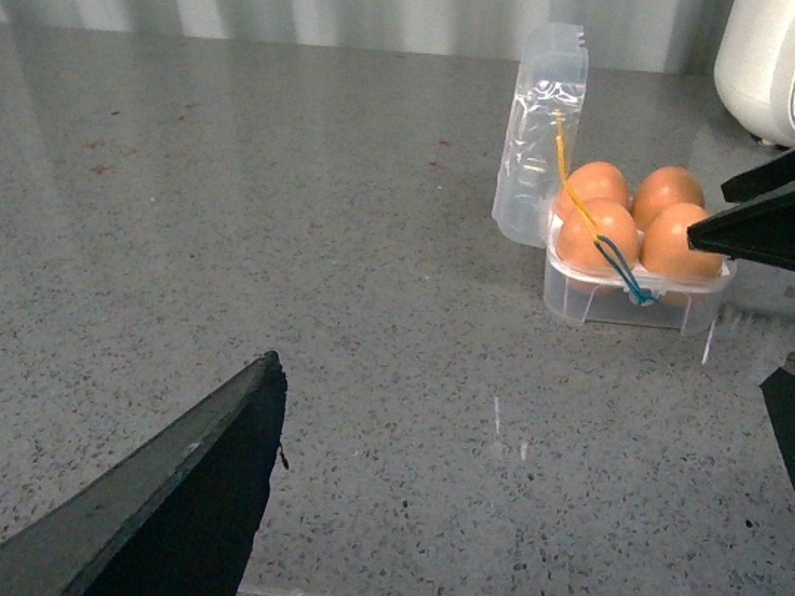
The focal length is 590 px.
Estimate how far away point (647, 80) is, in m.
0.720
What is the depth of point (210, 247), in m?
0.362
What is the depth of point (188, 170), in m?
0.448
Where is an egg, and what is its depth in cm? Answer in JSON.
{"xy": [669, 256], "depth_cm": 29.7}
